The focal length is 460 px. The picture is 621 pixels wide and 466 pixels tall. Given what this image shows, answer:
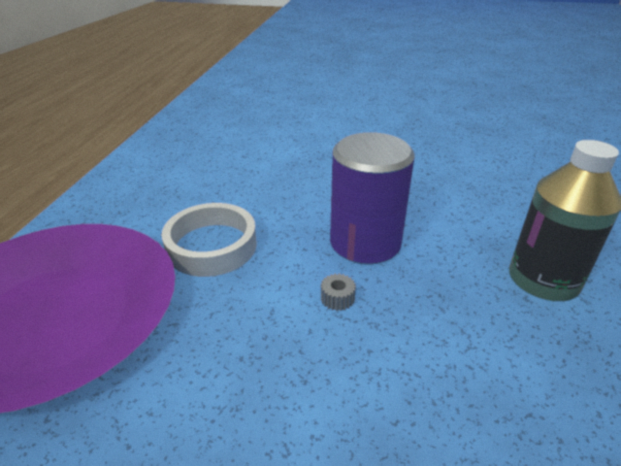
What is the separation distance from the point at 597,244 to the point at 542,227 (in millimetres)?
43

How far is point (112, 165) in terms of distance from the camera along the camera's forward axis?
62.0cm

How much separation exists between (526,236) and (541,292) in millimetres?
53

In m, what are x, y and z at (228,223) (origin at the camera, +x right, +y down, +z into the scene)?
(-0.090, -0.010, 0.507)

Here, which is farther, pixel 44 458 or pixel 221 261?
pixel 221 261

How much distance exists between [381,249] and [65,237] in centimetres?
31.4

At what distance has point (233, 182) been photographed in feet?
1.918

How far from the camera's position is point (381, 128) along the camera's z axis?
71.2cm

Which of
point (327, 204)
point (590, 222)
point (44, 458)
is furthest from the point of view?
point (327, 204)

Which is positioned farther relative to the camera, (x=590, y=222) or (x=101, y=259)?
(x=101, y=259)

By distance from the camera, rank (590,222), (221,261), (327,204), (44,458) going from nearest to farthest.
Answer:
(44,458) < (590,222) < (221,261) < (327,204)

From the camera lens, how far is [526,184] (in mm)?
578

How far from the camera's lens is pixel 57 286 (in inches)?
16.80

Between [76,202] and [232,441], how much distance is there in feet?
1.214

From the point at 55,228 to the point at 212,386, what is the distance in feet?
0.815

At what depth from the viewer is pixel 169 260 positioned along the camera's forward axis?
42.5 cm

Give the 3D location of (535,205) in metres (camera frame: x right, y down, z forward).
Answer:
(0.191, -0.024, 0.394)

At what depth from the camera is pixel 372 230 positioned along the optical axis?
1.401 feet

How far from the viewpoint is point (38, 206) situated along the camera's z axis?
173.4cm

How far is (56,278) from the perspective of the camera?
436 millimetres

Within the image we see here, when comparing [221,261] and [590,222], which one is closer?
[590,222]

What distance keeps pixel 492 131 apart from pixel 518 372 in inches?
17.69

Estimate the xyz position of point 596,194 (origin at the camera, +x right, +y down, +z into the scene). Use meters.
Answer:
(0.222, -0.030, 0.360)
